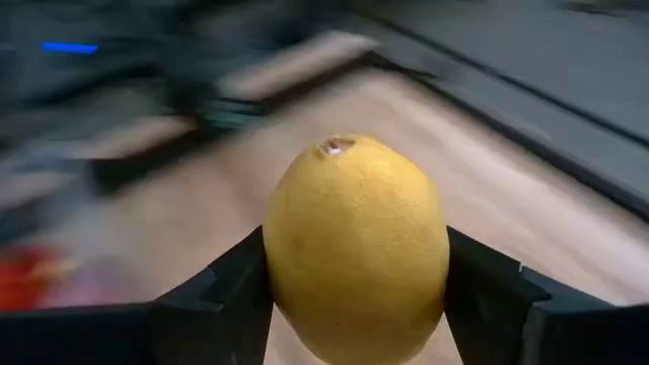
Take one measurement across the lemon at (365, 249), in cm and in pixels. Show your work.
True size ~ 4.6 cm
Opposite edges: (266, 249), (448, 249)
Size in pixels = 448 - 266 = 182 px
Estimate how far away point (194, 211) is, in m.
0.463
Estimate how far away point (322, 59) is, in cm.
67.8
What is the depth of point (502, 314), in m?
0.068
